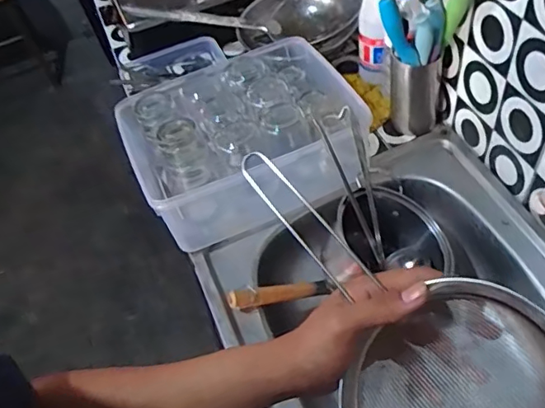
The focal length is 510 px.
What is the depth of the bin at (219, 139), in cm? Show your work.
Edges: (139, 185), (360, 97)
Actual size ~ 40.3 cm
Size in the image = sqrt((360 - 139)**2 + (185 - 97)**2) = 238 px
Distance = focal length * actual size / size in the image = 510 * 40.3 / 238 = 86.4 cm
